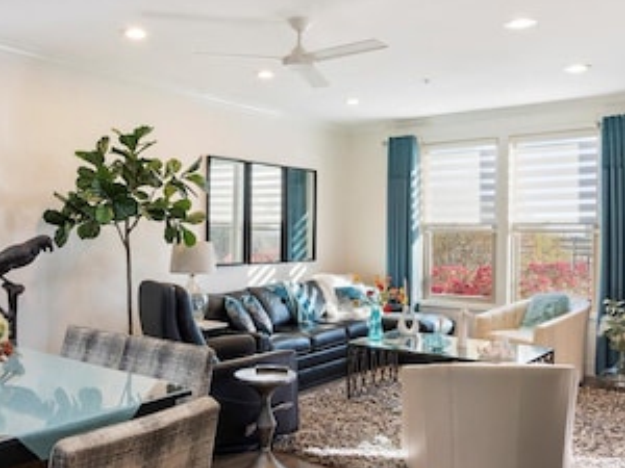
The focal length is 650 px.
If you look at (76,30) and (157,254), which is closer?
(76,30)

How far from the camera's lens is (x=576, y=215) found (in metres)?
6.50

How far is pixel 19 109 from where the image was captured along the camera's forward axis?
4394 millimetres

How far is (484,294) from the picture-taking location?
23.2 feet

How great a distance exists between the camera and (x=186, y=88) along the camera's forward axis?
561cm

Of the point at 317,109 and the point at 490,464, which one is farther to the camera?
the point at 317,109

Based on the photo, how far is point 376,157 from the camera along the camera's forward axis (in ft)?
25.5

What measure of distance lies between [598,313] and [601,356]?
40cm

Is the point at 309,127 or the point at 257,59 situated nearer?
the point at 257,59

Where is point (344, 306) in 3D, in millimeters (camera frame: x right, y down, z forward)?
(328, 770, 6867)

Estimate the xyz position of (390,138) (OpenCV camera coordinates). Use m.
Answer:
(0.88, -1.10, 7.50)

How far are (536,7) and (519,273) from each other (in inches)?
147

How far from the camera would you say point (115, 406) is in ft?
7.29

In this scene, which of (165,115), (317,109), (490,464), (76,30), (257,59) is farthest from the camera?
(317,109)

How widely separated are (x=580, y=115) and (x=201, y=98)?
11.9 ft

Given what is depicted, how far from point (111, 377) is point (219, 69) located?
3.00 meters

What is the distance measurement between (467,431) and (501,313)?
296 cm

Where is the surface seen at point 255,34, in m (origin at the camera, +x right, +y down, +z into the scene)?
(-0.37, -1.26, 4.06)

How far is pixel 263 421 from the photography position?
368 cm

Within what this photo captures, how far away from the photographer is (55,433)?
1962 millimetres

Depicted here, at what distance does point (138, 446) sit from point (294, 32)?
9.57 feet

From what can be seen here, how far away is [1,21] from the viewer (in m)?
3.78

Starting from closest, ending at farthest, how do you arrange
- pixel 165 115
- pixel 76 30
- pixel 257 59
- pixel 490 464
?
pixel 490 464 < pixel 76 30 < pixel 257 59 < pixel 165 115
